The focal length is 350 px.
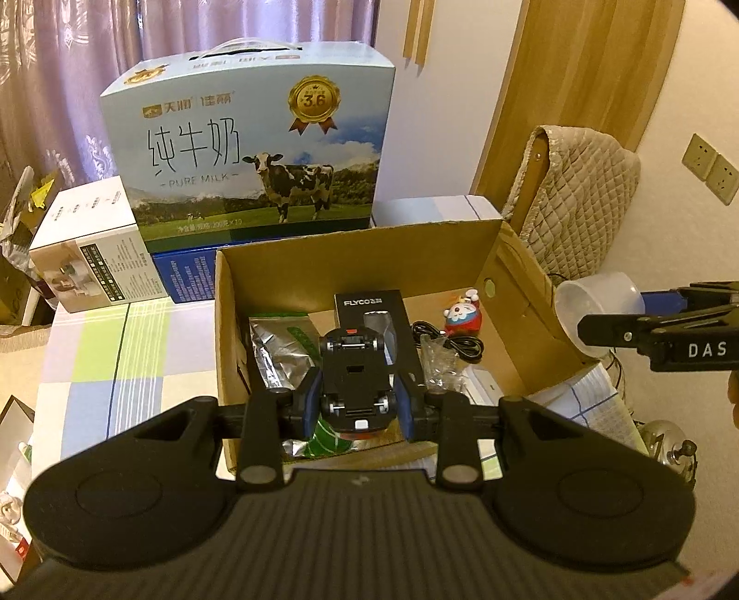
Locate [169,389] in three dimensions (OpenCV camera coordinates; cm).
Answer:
(-22.1, 11.3, 34.6)

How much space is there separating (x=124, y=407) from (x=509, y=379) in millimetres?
471

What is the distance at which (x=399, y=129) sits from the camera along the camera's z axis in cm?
95.8

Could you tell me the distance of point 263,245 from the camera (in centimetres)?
32.9

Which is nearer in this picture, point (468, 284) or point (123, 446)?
point (123, 446)

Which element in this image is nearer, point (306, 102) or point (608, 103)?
point (306, 102)

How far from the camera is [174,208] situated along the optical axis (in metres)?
0.318

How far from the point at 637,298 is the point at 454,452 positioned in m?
0.219

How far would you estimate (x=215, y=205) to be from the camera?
1.086 ft

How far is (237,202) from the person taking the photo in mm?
336

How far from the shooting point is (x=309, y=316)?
1.411 ft

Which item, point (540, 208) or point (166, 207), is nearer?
point (166, 207)

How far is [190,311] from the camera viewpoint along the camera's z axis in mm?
417

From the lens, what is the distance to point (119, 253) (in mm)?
342

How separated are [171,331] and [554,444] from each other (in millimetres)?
439

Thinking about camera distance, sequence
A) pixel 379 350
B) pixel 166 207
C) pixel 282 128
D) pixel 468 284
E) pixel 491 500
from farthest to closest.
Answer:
pixel 468 284 > pixel 166 207 > pixel 282 128 > pixel 379 350 > pixel 491 500

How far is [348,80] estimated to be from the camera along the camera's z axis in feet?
0.865

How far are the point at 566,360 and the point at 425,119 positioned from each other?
70.4 centimetres

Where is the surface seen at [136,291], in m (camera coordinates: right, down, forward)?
(-0.302, -0.001, 0.396)

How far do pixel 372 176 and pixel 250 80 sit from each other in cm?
16.4

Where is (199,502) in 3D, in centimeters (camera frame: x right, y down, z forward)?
(-2.9, 3.8, 4.8)

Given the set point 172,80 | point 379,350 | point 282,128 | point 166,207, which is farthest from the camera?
point 166,207

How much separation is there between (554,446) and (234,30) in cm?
137.5
